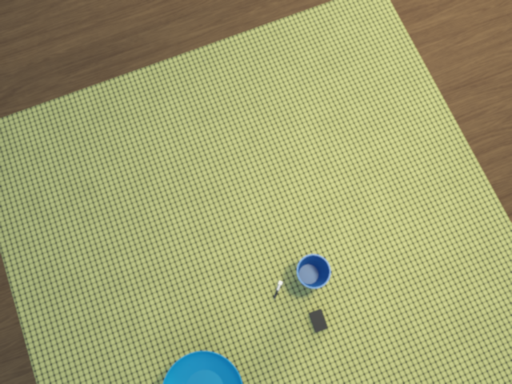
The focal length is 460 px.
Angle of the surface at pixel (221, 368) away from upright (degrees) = 49
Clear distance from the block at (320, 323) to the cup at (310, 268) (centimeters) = 5.6
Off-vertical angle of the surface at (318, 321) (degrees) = 90
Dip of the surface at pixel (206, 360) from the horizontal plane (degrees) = 43
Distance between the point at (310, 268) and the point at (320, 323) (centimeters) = 13.0
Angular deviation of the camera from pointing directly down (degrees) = 14
